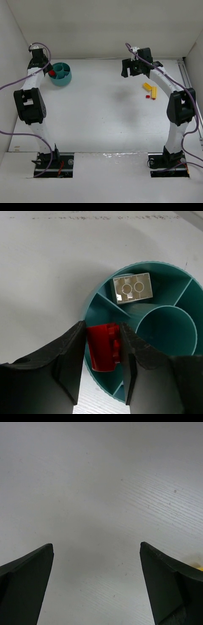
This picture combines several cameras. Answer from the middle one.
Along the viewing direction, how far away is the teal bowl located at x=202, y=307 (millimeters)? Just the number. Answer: 214
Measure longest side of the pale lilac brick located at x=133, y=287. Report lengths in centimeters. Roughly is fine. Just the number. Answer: 5
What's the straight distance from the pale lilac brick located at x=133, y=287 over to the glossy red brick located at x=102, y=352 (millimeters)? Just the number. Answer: 113
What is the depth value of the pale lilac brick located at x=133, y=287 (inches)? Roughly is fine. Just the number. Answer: 9
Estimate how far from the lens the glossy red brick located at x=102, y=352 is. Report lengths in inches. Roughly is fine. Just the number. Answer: 6
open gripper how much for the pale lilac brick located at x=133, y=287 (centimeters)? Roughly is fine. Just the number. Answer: 3
